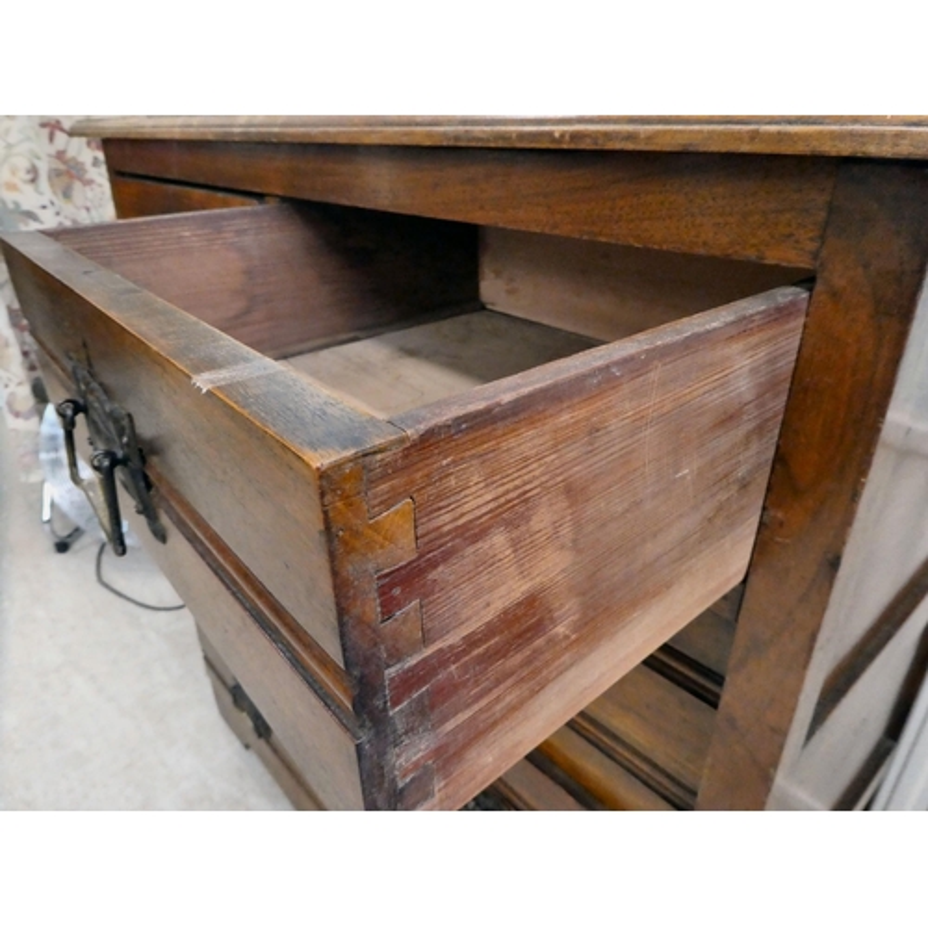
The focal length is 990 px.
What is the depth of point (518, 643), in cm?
46.4
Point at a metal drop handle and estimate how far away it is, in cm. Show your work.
Position in the image: (108, 459)
Opposite edges: (75, 362), (125, 552)
Apparent size = sqrt((125 - 75)**2 + (552 - 362)**2) = 196 px
Actual size ~ 11.6 cm
Distance from the camera = focal length * actual size / apparent size = 990 * 11.6 / 196 = 58.6 cm
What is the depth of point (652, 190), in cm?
54.4
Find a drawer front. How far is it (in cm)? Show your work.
Position in the image: (251, 650)
Opposite edges: (39, 349), (355, 806)
Apparent size = sqrt((355 - 39)**2 + (806 - 349)**2) = 556 px
Actual size ~ 28.0 cm
Distance from the camera = focal length * actual size / apparent size = 990 * 28.0 / 556 = 49.9 cm
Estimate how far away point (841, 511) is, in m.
0.57
